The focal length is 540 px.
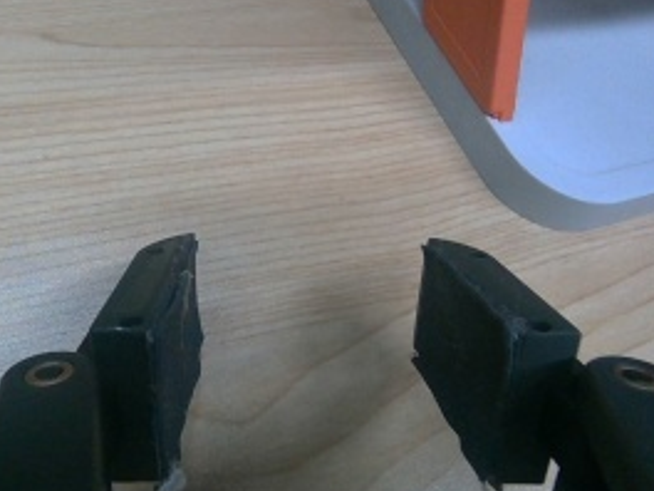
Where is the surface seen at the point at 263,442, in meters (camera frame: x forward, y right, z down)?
(0.099, -0.012, 0.037)

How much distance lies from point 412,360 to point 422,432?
15mm

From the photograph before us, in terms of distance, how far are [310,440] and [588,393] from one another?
0.168 feet

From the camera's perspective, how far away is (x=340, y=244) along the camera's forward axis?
0.126 m

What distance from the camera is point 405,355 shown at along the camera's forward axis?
0.116 metres

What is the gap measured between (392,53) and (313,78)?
0.029 metres

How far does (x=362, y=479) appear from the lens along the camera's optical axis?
0.101m

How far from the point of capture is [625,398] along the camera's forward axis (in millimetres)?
67

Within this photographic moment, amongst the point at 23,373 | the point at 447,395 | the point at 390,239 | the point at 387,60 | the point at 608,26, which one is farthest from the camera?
the point at 608,26

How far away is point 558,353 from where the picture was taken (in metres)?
0.073

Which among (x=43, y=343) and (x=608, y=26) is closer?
(x=43, y=343)

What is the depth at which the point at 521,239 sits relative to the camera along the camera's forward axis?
0.141 m

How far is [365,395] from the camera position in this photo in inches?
4.31

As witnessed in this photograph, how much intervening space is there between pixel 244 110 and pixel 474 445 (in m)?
0.097

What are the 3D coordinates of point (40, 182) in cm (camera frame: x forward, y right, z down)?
(11.4, -6.4, -1.4)

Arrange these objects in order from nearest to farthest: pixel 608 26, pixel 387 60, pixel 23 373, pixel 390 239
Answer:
pixel 23 373
pixel 390 239
pixel 387 60
pixel 608 26

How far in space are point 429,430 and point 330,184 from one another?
0.200ft

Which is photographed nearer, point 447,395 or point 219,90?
point 447,395

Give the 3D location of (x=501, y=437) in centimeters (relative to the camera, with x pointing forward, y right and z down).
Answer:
(7.6, 2.4, 2.7)

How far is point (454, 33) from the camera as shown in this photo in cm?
14.7

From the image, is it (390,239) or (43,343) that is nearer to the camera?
(43,343)

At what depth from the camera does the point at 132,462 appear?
0.228 ft

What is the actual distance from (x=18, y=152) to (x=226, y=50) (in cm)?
6.3
